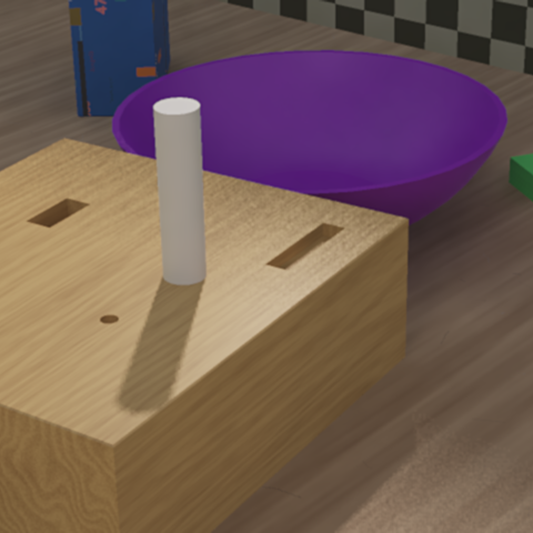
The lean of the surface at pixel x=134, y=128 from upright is 28 deg.
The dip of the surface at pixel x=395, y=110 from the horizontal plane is 50 deg.
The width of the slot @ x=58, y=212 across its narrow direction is 0.011 m.
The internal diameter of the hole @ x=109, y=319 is 0.006 m.
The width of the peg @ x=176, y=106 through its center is 0.014 m.
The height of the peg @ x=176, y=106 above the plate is 0.056 m.
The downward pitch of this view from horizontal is 27 deg.
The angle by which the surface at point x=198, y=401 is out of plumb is 0 deg.
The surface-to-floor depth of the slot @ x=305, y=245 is 0.005 m.
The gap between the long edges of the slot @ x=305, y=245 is 0.008 m.
